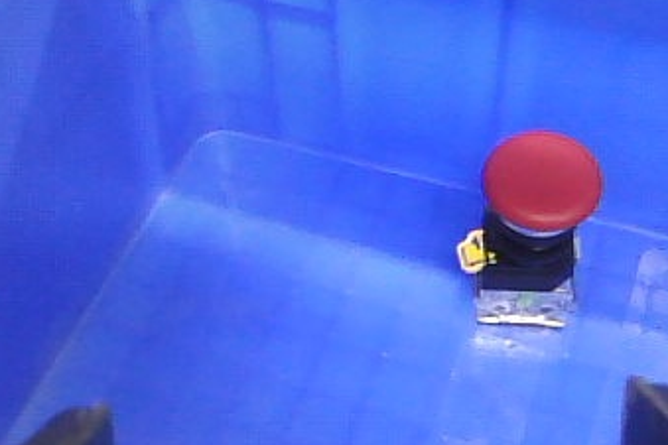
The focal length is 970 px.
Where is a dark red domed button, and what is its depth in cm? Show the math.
Position in the image: (540, 176)
Edge pixels: (483, 181), (601, 181)
Span in the image = 601 - 483 = 118 px
Physical span ~ 3.7 cm
Depth = focal length * physical span / span in the image = 970 * 3.7 / 118 = 30.4 cm
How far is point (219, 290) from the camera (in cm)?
37.4
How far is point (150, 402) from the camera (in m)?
0.34
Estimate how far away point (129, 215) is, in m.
0.39
